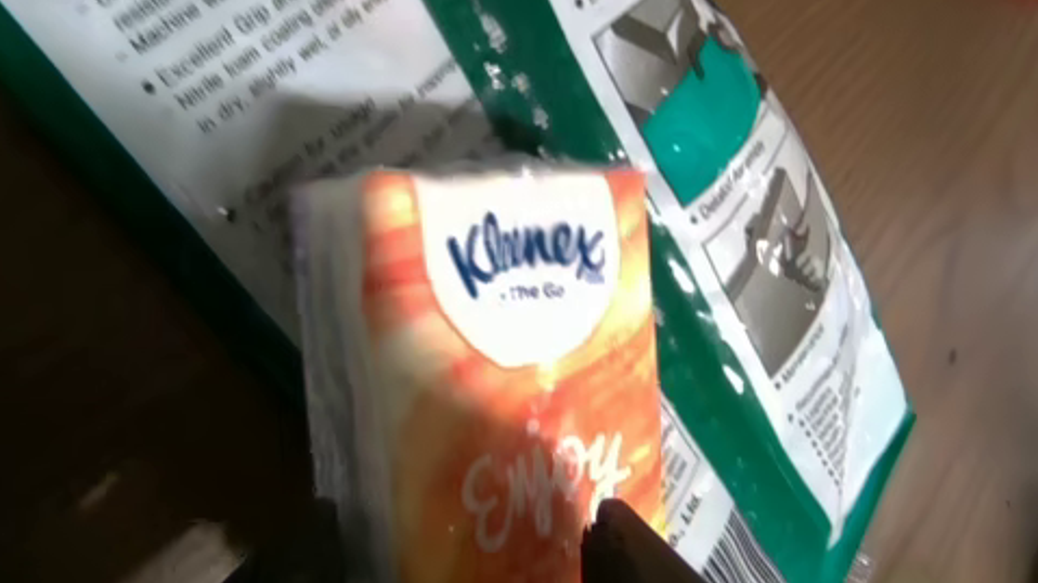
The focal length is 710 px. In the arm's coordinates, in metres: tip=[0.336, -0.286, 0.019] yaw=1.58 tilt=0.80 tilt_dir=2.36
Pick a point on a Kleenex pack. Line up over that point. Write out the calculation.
Kleenex pack: at (508, 397)
Going straight down, the gripper lands at: (450, 538)
Gap right in the picture ≈ -0.001 m
Gap up in the picture ≈ 0.020 m
Picture right, in the arm's axes = (cos(yaw), sin(yaw)) = (cos(1.58), sin(1.58)) = (-0.009, 1.000)
Picture up, in the arm's axes = (-sin(yaw), cos(yaw)) = (-1.000, -0.009)
Move = gap right × picture right + gap up × picture up = -0.001 × (-0.009, 1.000) + 0.020 × (-1.000, -0.009) = (-0.020, -0.001) m
Target = tip + move = (0.336, -0.286) + (-0.020, -0.001) = (0.316, -0.287) m
Distance to move = √((-0.020)² + (-0.001)²) = 0.02002 m
Lined up to begin with (within 0.02 m)? 0.02002 ≥ 0.02, so no
